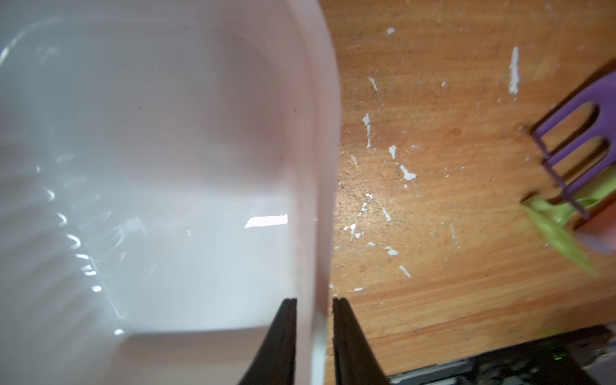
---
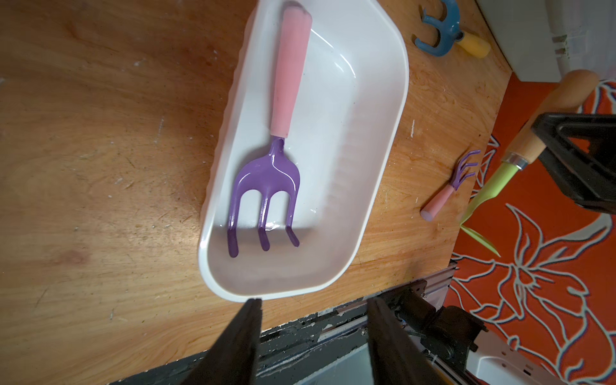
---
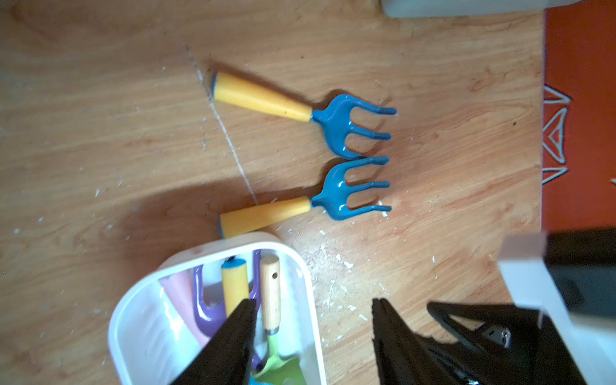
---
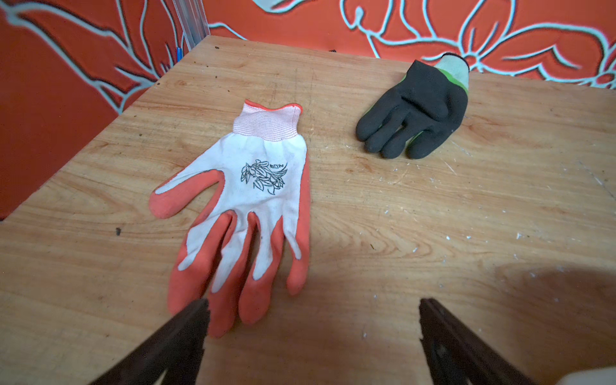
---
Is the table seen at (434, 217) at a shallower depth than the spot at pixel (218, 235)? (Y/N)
N

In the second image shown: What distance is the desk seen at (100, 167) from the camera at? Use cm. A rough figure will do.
15 cm

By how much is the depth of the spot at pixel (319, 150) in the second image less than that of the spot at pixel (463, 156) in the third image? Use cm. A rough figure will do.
10 cm

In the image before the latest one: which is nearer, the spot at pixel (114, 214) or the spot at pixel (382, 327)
The spot at pixel (382, 327)

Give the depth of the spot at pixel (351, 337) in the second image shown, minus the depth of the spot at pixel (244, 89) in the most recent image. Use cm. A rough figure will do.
11 cm

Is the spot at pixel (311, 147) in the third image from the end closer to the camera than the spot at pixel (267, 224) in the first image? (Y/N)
N

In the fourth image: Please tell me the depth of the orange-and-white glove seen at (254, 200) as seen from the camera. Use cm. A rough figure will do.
18 cm

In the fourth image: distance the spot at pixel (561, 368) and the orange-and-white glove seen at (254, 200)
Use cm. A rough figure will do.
23 cm

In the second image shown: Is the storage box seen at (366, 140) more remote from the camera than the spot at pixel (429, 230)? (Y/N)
N

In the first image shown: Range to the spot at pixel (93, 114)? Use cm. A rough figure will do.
11 cm

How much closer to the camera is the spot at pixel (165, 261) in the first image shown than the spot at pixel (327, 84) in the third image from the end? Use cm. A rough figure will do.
9 cm

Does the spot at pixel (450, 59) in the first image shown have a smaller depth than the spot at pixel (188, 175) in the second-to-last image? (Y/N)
Y

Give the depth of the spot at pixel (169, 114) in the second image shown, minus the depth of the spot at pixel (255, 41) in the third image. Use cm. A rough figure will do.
-6 cm

